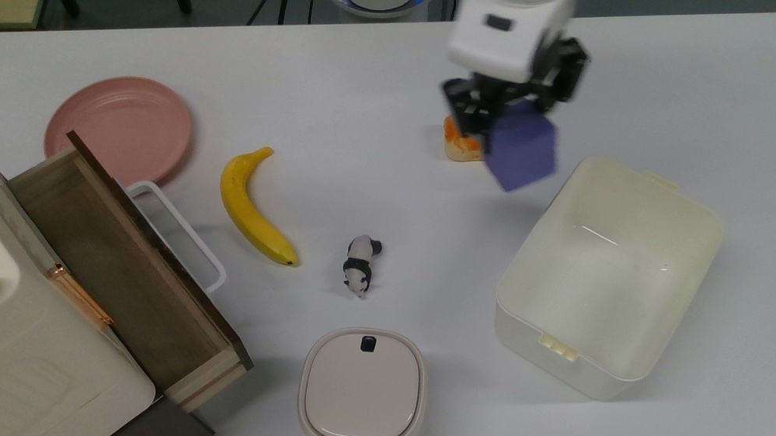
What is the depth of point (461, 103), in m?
0.630
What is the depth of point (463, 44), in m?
0.514
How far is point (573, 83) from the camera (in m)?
0.665
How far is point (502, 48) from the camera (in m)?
0.507
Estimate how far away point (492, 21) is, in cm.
51.3
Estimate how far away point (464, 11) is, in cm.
51.8
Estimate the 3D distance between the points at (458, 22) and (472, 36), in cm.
1.7
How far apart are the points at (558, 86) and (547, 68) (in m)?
0.092
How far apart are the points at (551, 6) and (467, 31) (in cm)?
6.4
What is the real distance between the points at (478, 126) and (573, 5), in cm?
15.9
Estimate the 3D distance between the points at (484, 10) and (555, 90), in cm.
18.6
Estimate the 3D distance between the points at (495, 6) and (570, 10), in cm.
6.9
